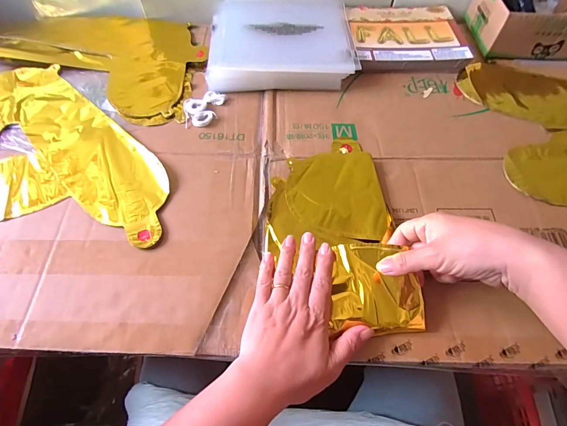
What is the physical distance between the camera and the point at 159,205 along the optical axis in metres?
0.399

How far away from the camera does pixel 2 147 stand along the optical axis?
0.452 meters

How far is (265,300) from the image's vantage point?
336 mm

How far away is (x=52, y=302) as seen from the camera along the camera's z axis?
1.126 ft

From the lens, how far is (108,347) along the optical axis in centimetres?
32.1

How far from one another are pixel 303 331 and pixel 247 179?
0.674 ft

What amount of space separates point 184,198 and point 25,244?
0.191 m

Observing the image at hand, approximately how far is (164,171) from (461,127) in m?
0.417

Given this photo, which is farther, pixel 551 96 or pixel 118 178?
pixel 551 96

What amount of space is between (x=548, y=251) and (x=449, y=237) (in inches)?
2.58

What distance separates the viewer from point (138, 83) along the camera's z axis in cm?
52.1

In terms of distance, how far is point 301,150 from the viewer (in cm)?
45.5

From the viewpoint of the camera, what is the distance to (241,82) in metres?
0.516

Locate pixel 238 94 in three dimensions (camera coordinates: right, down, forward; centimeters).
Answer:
(-7.2, -18.4, 51.9)

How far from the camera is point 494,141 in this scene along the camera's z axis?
475 mm

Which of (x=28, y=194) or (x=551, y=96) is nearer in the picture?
(x=28, y=194)

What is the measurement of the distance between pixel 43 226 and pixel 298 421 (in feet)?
1.373

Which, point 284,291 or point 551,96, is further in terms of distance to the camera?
point 551,96

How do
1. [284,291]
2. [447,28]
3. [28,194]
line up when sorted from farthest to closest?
1. [447,28]
2. [28,194]
3. [284,291]

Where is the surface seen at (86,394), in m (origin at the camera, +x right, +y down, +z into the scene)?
(-0.493, 0.452, 0.804)

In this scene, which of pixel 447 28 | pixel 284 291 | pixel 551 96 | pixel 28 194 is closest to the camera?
pixel 284 291

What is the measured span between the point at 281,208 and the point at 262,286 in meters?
0.105

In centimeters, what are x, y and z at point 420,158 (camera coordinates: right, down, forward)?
(18.0, -7.3, 45.4)
